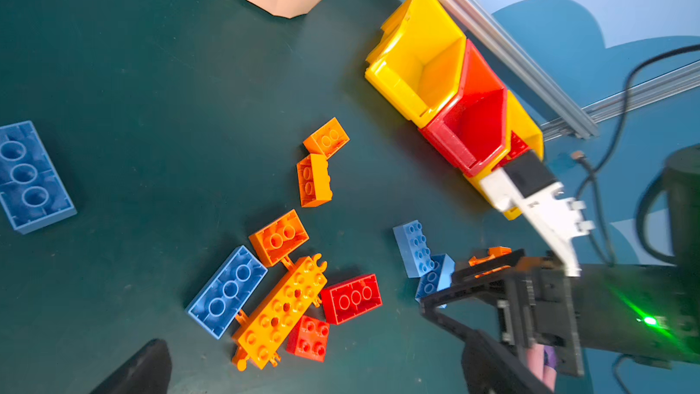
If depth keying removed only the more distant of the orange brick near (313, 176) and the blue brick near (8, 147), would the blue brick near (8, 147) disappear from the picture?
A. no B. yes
A
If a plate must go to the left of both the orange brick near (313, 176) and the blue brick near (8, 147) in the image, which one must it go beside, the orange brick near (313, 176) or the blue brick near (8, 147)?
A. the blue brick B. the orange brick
A
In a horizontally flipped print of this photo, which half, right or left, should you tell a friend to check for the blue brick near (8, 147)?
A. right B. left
A
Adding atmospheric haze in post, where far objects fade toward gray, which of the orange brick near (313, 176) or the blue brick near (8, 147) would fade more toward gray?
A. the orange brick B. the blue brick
A
